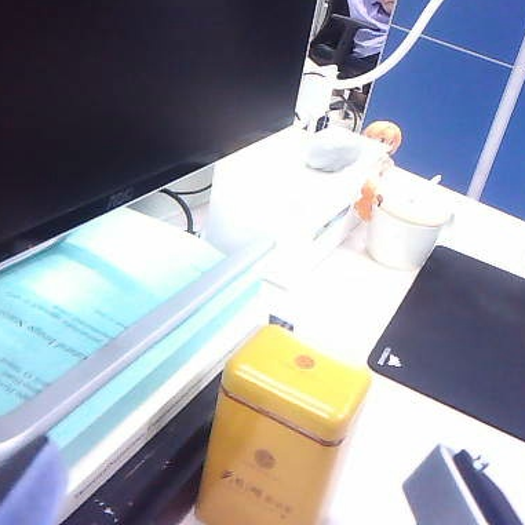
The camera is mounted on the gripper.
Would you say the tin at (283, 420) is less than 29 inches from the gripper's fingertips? yes
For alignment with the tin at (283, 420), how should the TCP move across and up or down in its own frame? 1.4 inches left / 8.6 inches down
